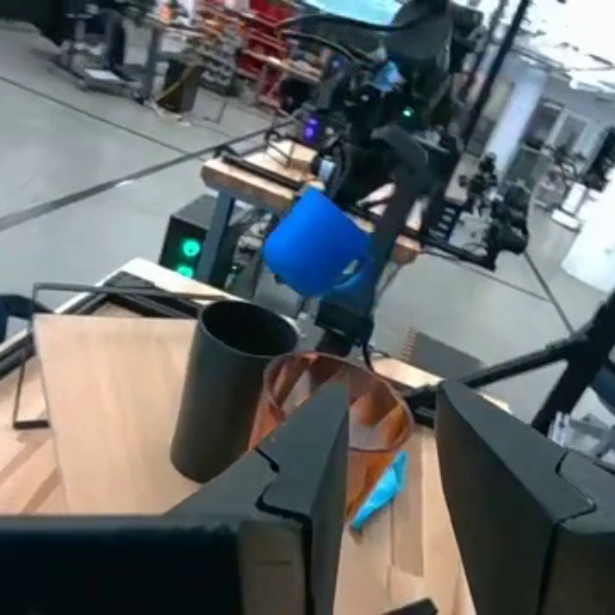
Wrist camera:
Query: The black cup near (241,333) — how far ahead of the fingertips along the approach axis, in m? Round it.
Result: About 0.31 meters.
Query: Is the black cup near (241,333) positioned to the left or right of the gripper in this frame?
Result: Left.
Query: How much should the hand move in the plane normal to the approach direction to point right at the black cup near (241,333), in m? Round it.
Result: Left 0.10 meters, then down 0.11 meters.
